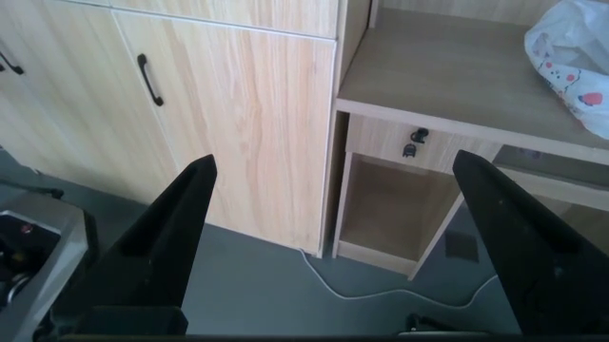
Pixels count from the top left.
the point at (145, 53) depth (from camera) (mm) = 639
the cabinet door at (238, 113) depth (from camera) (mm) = 689
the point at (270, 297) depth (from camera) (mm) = 1046
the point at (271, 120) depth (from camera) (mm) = 676
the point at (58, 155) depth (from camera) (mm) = 1101
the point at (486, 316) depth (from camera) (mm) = 1003
